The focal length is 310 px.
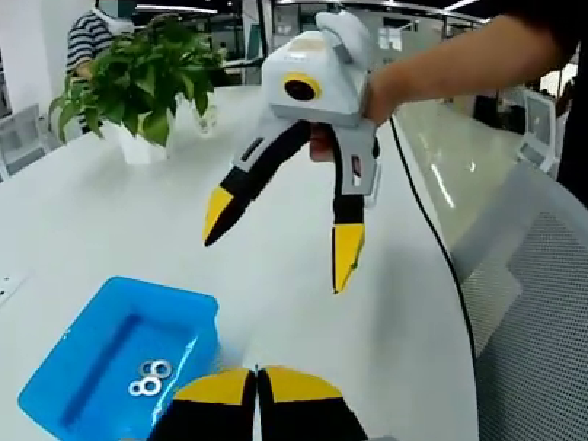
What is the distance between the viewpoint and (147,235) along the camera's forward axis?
41.7 centimetres

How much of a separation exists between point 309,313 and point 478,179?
301.7 cm

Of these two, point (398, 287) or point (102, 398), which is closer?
point (102, 398)

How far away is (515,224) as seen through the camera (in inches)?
11.90

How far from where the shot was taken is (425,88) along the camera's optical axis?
25.7 cm

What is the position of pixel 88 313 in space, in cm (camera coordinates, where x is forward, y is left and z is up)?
(22.6, 18.7, -8.6)

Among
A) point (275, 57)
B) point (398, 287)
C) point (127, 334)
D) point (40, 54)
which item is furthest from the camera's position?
point (40, 54)

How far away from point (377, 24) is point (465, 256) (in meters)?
6.26

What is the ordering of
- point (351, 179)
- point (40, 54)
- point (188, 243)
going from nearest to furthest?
point (351, 179)
point (188, 243)
point (40, 54)

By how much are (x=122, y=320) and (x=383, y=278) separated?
29.4 centimetres

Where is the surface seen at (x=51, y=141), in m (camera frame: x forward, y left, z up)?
(1.961, 2.038, 0.705)

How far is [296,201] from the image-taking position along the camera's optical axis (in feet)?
1.64

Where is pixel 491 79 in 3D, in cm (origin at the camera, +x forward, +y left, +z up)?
(22.9, -19.5, 13.5)

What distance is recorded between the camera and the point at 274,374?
0.10 meters

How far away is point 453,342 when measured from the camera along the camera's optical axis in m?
0.26

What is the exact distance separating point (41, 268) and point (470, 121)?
5.80 metres

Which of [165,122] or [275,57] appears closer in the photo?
[275,57]

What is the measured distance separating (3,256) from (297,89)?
0.55 meters

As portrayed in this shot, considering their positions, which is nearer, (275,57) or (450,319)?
(275,57)

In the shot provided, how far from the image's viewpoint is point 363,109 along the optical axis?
0.23 m

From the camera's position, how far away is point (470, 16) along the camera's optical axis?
14.610 feet

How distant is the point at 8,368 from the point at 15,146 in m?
2.46

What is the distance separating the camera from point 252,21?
5.410 ft
